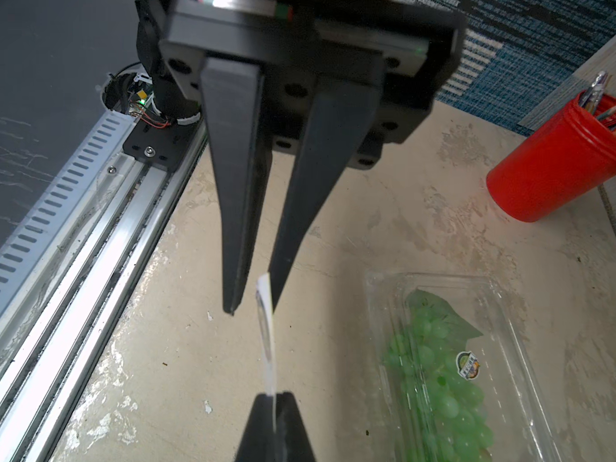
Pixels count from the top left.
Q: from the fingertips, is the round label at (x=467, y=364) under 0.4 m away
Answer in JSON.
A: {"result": true}
